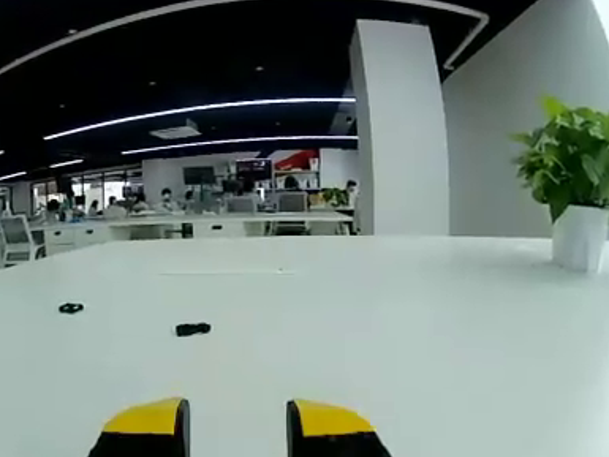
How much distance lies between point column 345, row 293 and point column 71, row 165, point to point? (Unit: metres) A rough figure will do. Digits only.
5.60
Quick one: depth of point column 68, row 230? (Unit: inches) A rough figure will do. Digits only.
107
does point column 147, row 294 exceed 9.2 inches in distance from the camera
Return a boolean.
True
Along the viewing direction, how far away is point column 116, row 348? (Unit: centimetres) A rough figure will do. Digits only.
26
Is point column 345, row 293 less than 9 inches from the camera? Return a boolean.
False
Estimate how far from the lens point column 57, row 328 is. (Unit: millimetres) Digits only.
296
